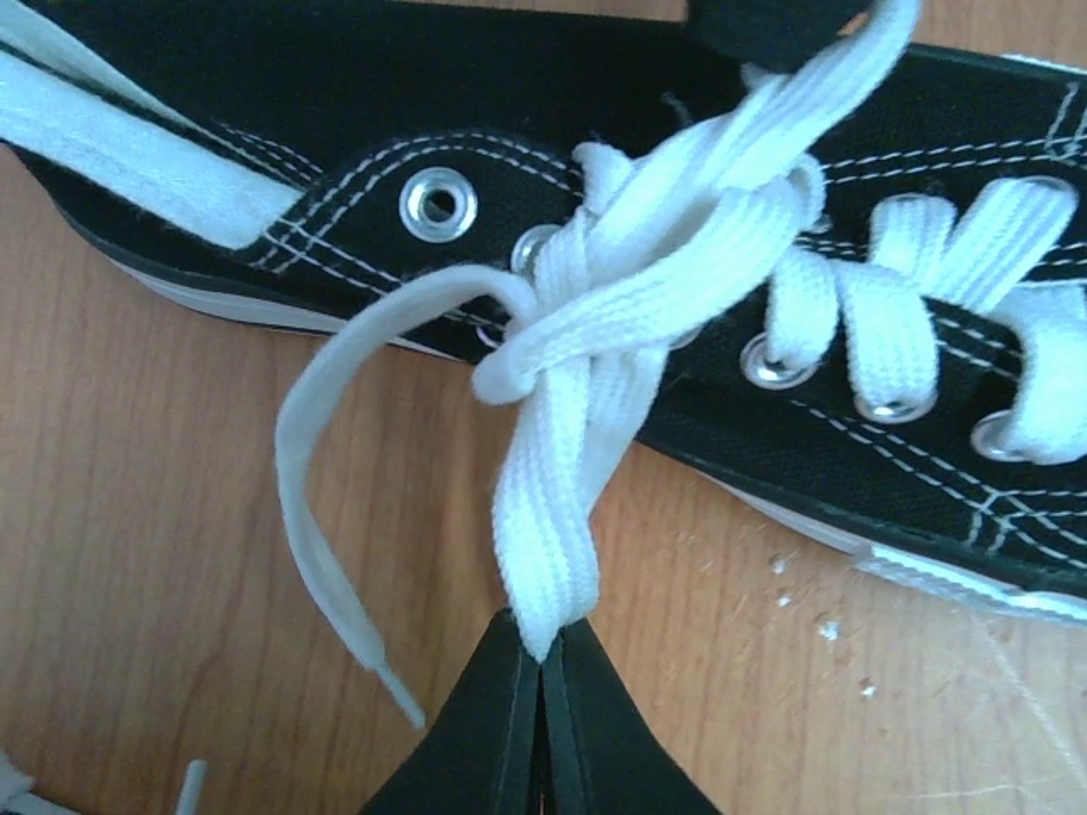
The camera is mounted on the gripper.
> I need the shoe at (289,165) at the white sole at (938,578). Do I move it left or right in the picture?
right
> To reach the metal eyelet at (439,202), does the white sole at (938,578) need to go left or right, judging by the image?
left
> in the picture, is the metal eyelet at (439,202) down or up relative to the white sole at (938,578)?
up
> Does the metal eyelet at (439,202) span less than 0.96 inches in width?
yes
